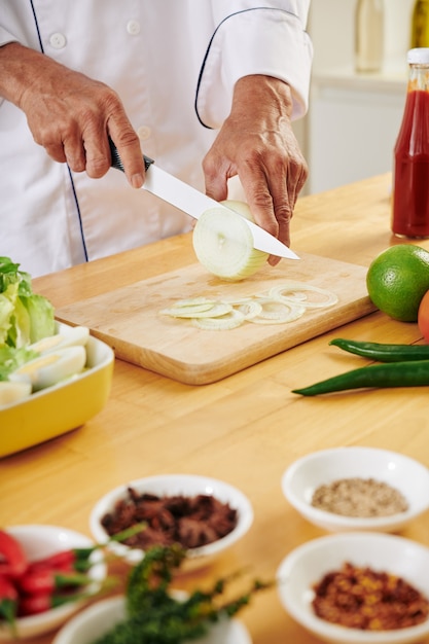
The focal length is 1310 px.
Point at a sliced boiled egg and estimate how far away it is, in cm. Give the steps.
Position in the image: (50, 367)
Edge pixels: (10, 381), (85, 355)
Apparent size = sqrt((85 - 10)**2 + (381 - 355)**2) = 79 px
True size ~ 5.8 cm
Distance from the camera = focal length * true size / apparent size = 1310 * 5.8 / 79 = 96.2 cm
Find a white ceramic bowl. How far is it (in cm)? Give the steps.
Position in the image: (176, 489)
Edge pixels: (92, 513), (252, 511)
Apparent size = sqrt((252 - 92)**2 + (513 - 511)**2) = 160 px
True size ~ 10.4 cm
Distance from the camera = focal length * true size / apparent size = 1310 * 10.4 / 160 = 85.2 cm
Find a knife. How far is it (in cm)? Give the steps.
Position in the image: (195, 202)
Edge pixels: (111, 152), (298, 257)
Apparent size = sqrt((298 - 111)**2 + (257 - 152)**2) = 214 px
True size ~ 20.9 cm
Distance from the camera = focal length * true size / apparent size = 1310 * 20.9 / 214 = 127.9 cm
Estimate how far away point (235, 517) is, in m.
0.834
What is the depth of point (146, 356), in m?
1.124
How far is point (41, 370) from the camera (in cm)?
95.4
